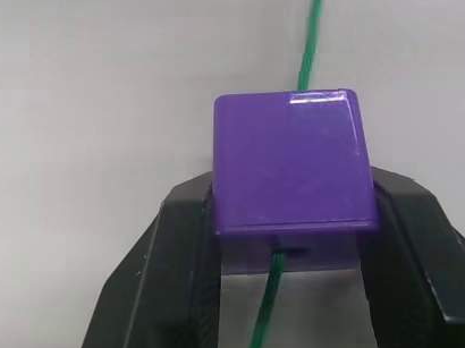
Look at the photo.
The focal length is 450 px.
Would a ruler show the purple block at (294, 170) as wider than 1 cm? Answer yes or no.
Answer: yes
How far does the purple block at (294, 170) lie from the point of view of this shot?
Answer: 8 cm
